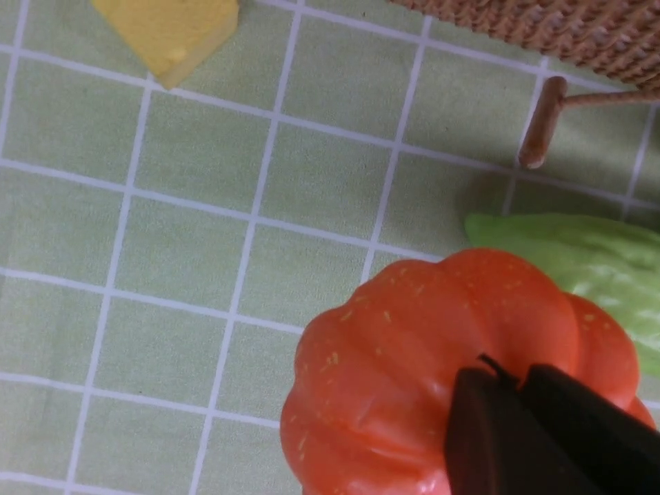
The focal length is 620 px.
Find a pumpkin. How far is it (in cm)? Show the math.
Position in the image: (405, 345)
Edges: (280, 429), (607, 314)
Span in pixels = sqrt((607 - 280)^2 + (429 - 314)^2) = 347 px
Physical span ≈ 7.2 cm
Depth = focal length * physical span / span in pixels = 620 * 7.2 / 347 = 12.9 cm
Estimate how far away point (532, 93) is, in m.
0.239
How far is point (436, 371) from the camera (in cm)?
11.6
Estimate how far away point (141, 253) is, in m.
0.236
